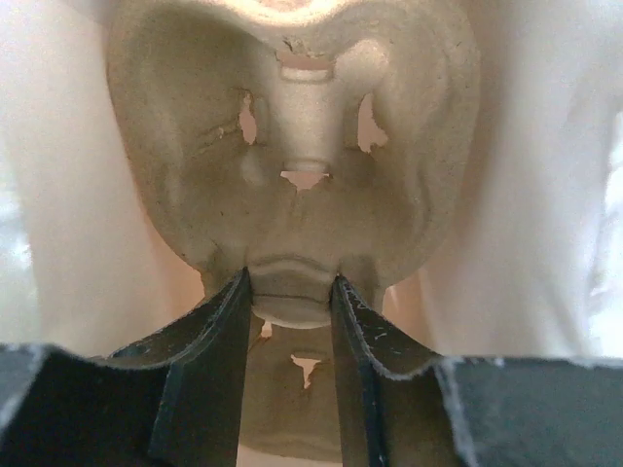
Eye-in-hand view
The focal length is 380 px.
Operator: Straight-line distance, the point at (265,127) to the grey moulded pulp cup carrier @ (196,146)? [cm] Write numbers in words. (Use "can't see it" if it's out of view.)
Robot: three centimetres
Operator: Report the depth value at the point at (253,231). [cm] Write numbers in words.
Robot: fifteen centimetres
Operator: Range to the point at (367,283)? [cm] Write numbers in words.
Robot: fourteen centimetres
